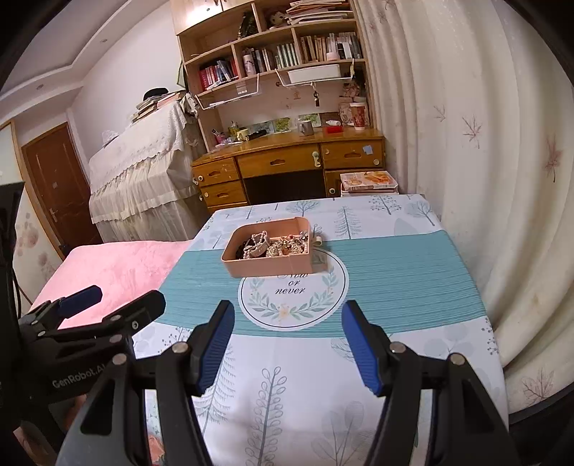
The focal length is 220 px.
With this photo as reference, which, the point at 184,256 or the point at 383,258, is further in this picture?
the point at 184,256

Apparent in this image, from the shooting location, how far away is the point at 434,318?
27.0 centimetres

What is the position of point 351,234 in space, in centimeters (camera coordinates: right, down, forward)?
(14.2, -2.7, 47.4)

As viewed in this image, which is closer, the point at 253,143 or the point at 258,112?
the point at 253,143

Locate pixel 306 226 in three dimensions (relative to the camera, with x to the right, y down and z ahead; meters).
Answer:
(0.041, -0.047, 0.482)

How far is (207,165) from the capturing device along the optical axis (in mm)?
1264

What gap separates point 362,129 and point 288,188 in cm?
69.8

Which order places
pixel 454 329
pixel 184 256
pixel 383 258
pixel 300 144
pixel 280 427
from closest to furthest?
pixel 280 427, pixel 454 329, pixel 383 258, pixel 184 256, pixel 300 144

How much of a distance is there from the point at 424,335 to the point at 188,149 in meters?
1.637

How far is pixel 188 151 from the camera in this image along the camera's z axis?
133.9 cm

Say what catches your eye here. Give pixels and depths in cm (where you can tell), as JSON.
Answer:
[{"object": "bookshelf", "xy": [270, 44]}, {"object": "curtain", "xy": [465, 150], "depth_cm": 30.4}]

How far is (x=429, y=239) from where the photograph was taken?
405mm

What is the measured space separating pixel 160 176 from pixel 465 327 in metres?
1.660

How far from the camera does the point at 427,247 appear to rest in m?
0.389

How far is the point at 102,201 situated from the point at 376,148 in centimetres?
237.4

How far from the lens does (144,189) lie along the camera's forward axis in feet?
4.428

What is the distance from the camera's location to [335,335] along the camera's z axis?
0.975ft

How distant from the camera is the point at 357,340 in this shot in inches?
3.69
